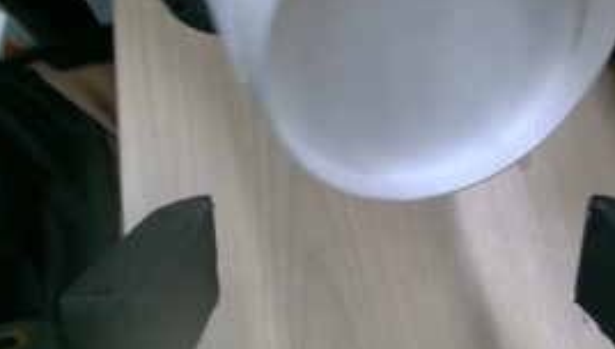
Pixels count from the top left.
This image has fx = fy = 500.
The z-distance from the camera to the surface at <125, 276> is 6.8 cm.
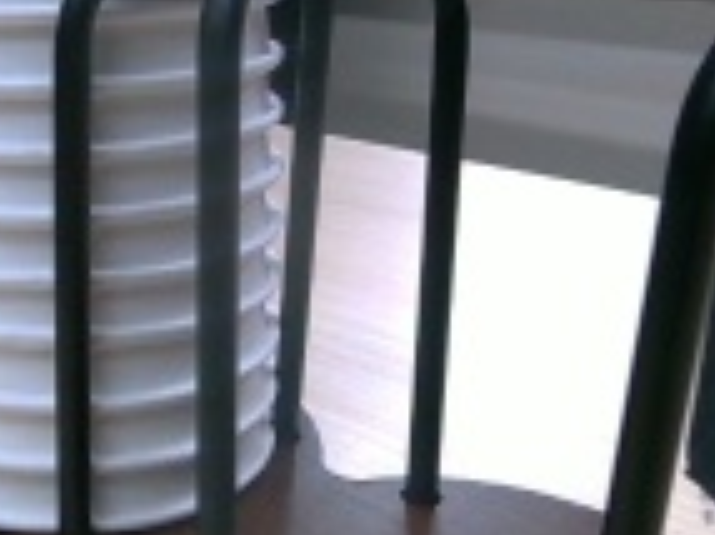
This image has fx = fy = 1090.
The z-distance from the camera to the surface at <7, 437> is 20.4 cm.
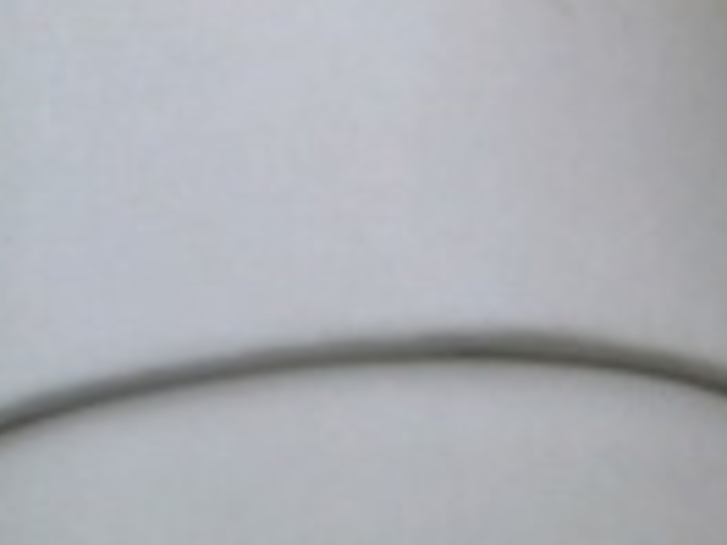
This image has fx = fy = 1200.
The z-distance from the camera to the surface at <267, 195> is 5.1 cm.
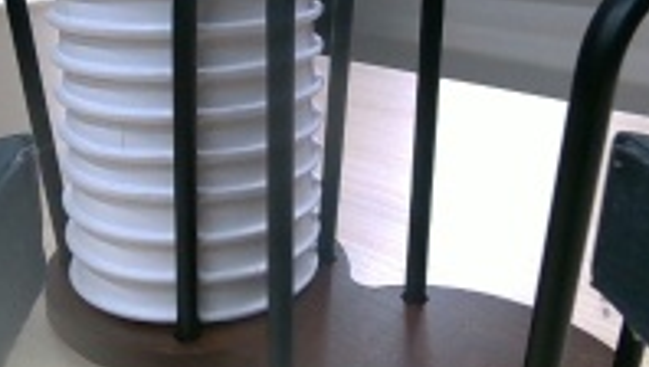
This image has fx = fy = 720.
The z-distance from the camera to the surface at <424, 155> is 22.1 cm.
